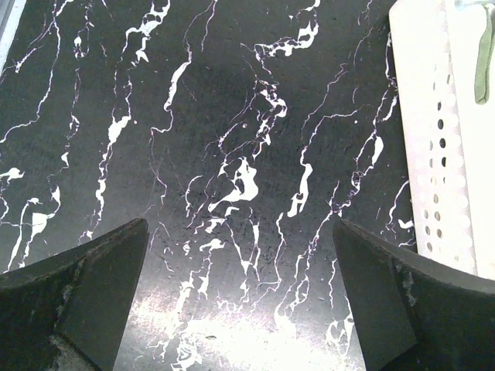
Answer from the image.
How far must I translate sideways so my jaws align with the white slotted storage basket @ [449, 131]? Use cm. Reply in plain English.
Seen from the wrist camera, the white slotted storage basket @ [449, 131] is offset from the fingertips by 18.2 centimetres right.
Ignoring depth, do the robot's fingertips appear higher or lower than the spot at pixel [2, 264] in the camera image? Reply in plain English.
The robot's fingertips are higher in the camera image.
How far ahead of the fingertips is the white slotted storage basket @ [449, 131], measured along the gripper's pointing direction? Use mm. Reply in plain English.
Looking down the gripper's axis, the fingertips are behind the white slotted storage basket @ [449, 131] by 126 millimetres.
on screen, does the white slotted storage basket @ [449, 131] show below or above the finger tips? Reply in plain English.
In the photo, the white slotted storage basket @ [449, 131] is above the finger tips.
